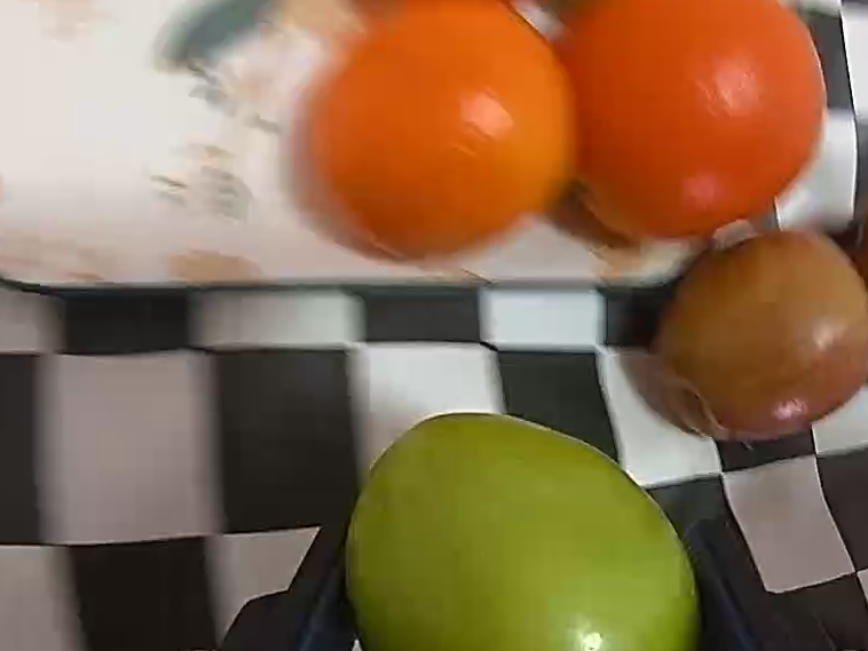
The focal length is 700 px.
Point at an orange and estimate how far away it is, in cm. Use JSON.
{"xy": [443, 125], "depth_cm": 14.5}
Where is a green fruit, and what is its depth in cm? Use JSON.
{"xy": [519, 589], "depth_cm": 8.7}
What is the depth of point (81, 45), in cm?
15.2
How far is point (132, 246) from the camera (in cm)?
15.0
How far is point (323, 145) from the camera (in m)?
0.155
